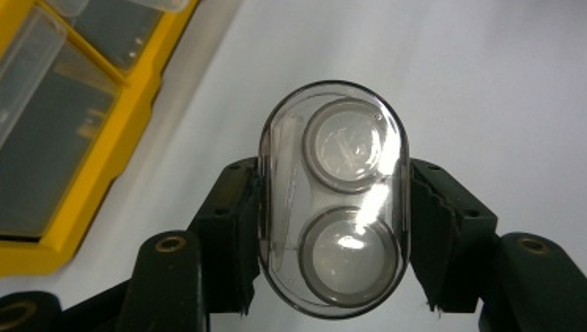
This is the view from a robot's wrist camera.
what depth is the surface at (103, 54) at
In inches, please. Roughly 8.7 in.
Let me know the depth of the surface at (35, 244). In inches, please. It's about 8.3 in away.
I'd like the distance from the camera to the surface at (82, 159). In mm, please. Roughly 230 mm from the viewpoint.
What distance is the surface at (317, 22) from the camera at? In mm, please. I'd estimate 280 mm.
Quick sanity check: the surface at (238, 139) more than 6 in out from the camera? Yes
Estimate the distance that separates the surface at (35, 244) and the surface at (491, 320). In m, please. 0.247 m or so.
